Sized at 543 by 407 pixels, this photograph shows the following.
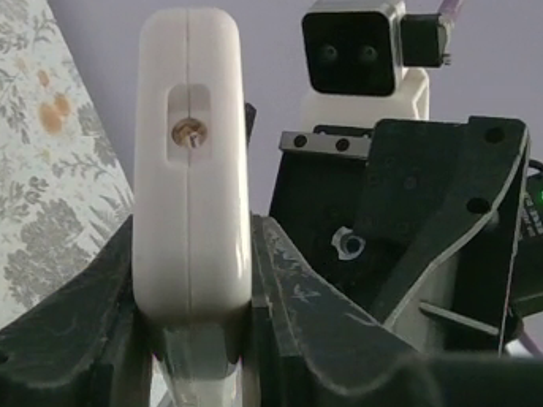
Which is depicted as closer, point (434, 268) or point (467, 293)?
point (434, 268)

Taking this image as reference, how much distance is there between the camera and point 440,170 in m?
0.272

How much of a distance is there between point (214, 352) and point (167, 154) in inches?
1.33

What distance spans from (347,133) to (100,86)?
636mm

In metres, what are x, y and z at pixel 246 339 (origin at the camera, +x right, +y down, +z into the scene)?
(-0.004, 0.022, 0.112)

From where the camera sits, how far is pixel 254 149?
0.870 meters

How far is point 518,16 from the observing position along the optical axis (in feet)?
2.501

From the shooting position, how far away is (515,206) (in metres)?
0.257

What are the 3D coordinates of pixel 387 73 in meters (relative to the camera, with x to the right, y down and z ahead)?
(0.051, -0.058, 0.303)

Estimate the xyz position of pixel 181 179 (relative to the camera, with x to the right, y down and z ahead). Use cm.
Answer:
(-1.4, -0.4, 10.1)

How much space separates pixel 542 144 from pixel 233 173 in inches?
30.14

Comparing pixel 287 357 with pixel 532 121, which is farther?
pixel 532 121

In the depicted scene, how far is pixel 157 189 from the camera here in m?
0.101

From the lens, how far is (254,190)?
88.4 centimetres

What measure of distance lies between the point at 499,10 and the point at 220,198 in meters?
0.745

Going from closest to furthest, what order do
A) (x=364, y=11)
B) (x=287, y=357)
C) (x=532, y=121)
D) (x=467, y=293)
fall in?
(x=287, y=357), (x=467, y=293), (x=364, y=11), (x=532, y=121)

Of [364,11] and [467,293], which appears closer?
[467,293]

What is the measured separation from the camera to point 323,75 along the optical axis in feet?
1.036

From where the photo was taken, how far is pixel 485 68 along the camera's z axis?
0.787 metres

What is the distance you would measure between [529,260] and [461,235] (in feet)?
0.340

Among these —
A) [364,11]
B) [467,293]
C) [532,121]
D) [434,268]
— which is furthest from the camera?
[532,121]

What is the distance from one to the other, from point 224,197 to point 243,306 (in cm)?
1.6

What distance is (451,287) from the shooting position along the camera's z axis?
0.825ft
